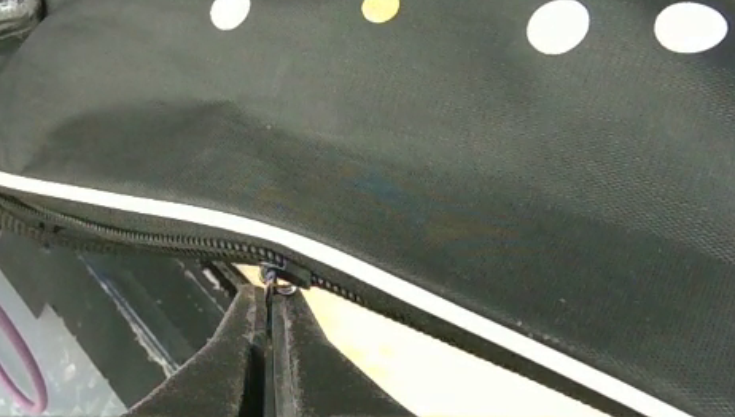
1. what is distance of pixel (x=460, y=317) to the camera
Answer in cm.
Estimated at 11.7 centimeters.
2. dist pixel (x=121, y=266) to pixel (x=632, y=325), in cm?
Somewhere around 34.0 centimeters.
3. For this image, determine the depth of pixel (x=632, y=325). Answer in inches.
Somewhere near 4.5 inches.
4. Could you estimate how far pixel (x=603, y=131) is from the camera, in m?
It's about 0.131 meters away.
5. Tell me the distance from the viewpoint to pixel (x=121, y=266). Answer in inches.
Approximately 15.6 inches.
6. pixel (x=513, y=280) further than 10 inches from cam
no
